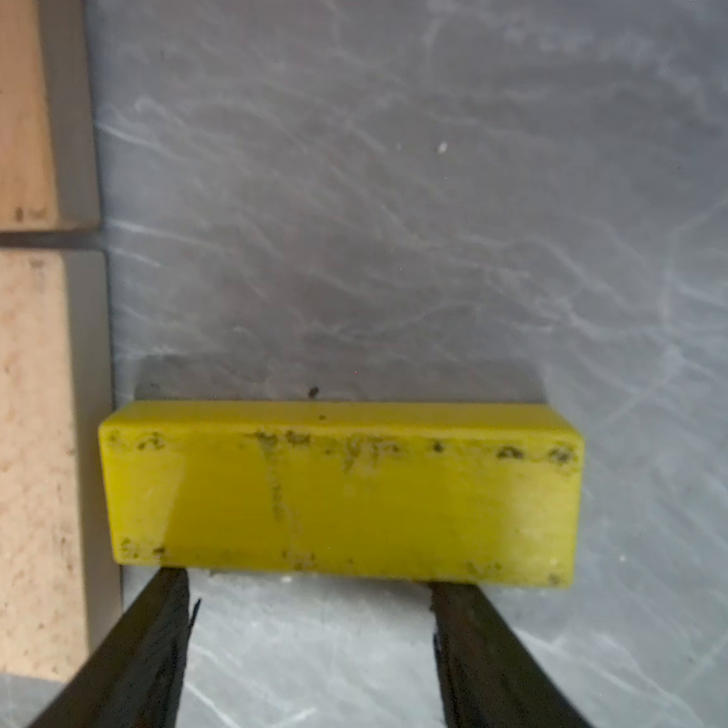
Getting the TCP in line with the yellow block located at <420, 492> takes 0.8 inches right and 1.1 inches up.
